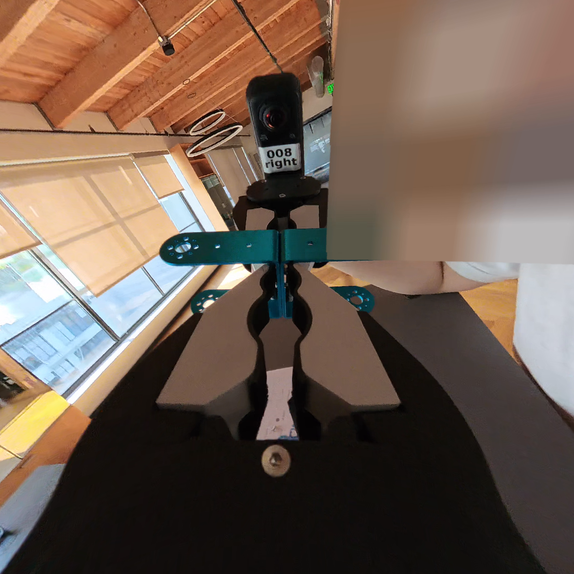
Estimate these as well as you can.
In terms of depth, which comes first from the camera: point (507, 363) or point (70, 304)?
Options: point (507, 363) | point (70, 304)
point (507, 363)
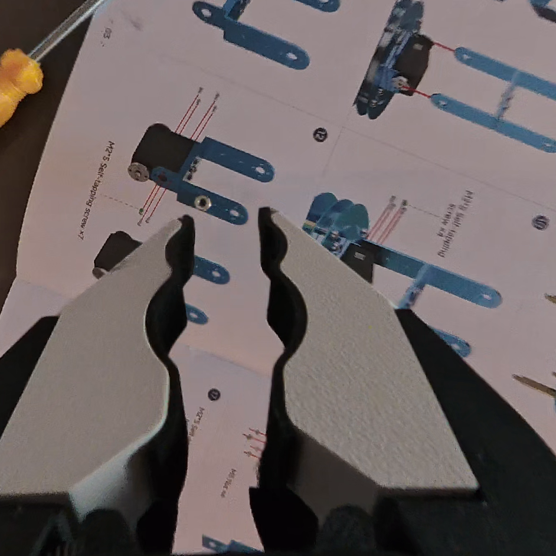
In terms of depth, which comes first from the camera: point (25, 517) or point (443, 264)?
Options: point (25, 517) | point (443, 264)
point (25, 517)
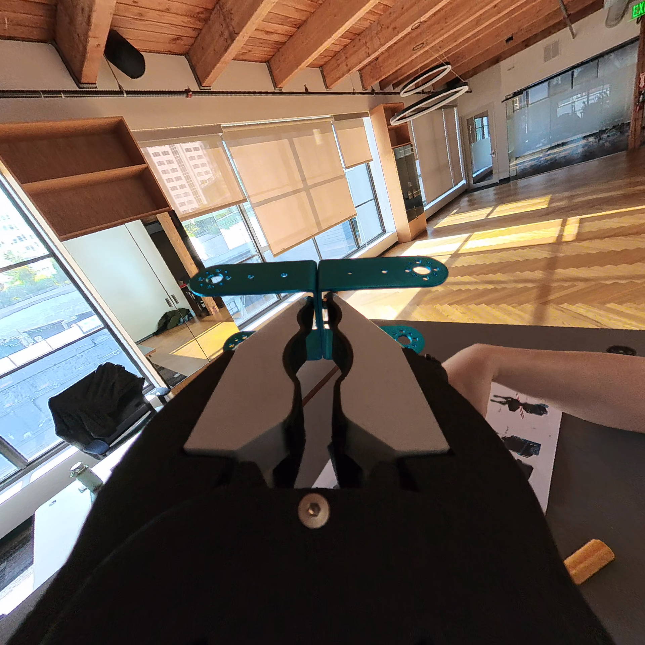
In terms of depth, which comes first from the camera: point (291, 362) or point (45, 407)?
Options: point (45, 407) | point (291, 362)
point (291, 362)
